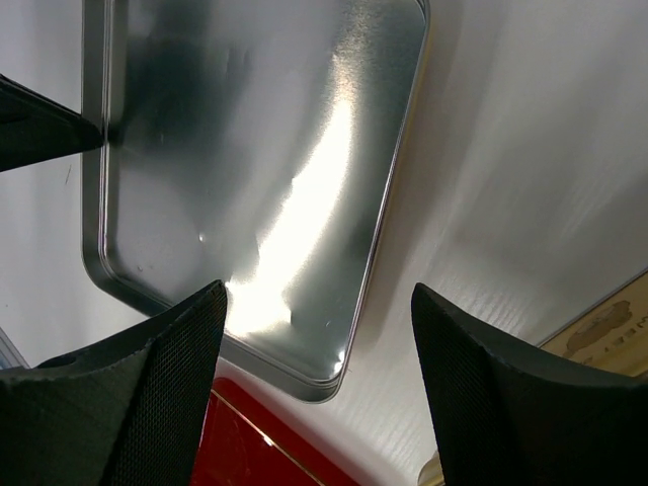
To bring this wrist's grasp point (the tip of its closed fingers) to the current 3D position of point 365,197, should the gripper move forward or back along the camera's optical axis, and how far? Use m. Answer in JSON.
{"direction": "forward", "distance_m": 0.033}

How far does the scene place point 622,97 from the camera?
0.126 metres

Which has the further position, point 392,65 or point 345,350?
point 345,350

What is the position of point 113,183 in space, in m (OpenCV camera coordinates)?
(-0.141, -0.039, 0.263)

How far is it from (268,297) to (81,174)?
15.3 centimetres

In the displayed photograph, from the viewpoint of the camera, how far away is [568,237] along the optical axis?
0.144m

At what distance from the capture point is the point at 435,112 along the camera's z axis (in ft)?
0.522

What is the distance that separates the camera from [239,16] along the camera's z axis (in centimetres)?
18.9

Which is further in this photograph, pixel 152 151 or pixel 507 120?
pixel 152 151

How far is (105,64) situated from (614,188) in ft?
0.861

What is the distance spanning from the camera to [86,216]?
0.272 metres

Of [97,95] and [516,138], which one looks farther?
[97,95]

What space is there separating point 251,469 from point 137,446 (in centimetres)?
24.3

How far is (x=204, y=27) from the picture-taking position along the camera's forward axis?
200mm

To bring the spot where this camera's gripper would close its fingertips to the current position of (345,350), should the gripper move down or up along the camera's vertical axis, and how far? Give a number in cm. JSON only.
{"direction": "down", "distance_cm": 3.9}

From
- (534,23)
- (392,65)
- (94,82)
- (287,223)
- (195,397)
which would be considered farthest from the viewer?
(94,82)

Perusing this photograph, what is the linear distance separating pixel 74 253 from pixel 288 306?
0.266 meters

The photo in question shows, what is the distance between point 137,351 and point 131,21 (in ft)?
0.694

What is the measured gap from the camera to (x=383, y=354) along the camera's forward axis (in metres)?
0.201

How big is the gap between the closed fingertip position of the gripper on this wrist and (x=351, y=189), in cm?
5.8

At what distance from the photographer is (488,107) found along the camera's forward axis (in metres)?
0.148

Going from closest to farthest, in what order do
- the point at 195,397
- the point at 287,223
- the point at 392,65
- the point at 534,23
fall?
the point at 195,397 → the point at 534,23 → the point at 392,65 → the point at 287,223

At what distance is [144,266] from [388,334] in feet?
0.589

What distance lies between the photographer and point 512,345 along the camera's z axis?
8.8 centimetres

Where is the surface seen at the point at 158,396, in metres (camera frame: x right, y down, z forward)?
(-0.037, 0.034, 0.087)

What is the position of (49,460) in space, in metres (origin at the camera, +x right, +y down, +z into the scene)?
(-0.041, 0.032, 0.058)

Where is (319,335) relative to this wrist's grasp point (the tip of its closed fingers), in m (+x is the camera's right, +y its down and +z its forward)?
(0.000, 0.032, 0.063)
